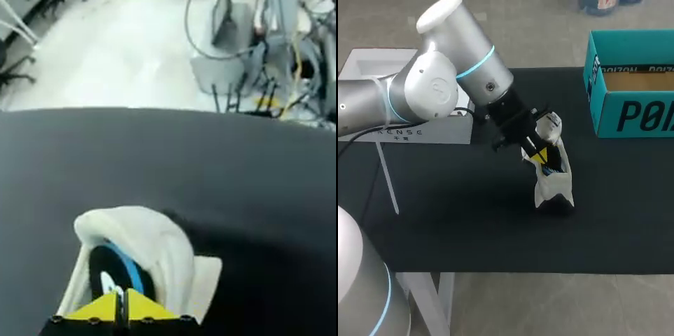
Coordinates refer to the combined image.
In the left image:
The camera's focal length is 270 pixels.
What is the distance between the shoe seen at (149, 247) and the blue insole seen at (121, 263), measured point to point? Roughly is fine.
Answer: 2 cm or so.
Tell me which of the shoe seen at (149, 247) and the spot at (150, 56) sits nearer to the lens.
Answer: The shoe seen at (149, 247), it seems.
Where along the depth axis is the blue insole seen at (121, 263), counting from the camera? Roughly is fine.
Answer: Maybe 13 cm.
